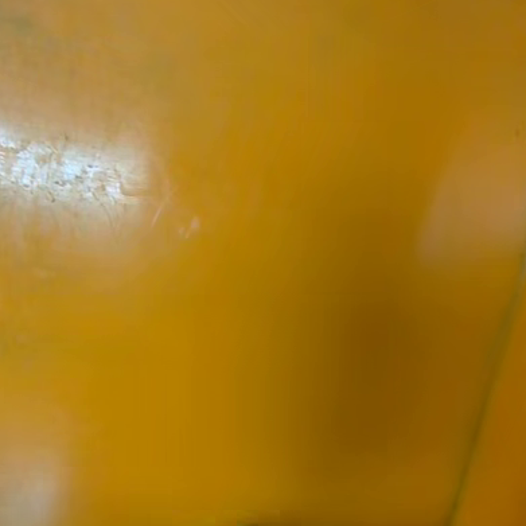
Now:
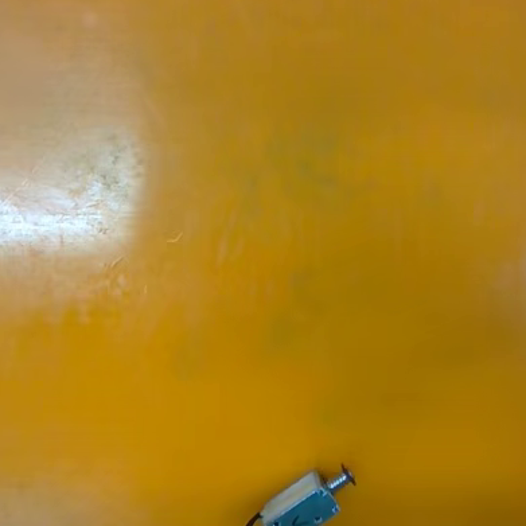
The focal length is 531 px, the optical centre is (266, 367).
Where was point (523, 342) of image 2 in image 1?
[272, 289]
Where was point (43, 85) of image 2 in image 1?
out of view
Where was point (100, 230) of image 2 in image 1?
out of view
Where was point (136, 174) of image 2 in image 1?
out of view
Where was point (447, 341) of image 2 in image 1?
[172, 271]
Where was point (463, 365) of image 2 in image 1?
[192, 306]
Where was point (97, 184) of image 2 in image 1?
out of view
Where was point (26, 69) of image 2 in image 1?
out of view
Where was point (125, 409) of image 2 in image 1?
out of view
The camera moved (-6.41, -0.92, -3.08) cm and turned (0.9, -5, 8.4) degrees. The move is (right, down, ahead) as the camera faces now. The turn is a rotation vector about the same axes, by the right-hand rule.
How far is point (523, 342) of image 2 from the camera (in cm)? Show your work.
Same point in image 1: (272, 289)
Lens distortion: small
With the camera's turn undone = (272, 289) rotated by (-0.9, 5, -8.4) degrees = (307, 294)
Shift in x = 307 - 523 = -216 px
Pixels from centre = 307 - 266 = 41 px
Depth = (focal length * move right - pixels from centre * move ahead) / shift = (531 * (-6.41) - 41 * (-3.08)) / (-216) = (-3403.71 - (-126.28)) / (-216) = -3277.43 / (-216) = 15.2 cm
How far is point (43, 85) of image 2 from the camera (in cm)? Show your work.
Same point in image 1: out of view, so can't triangulate
Depth by eye: about 12.6 cm
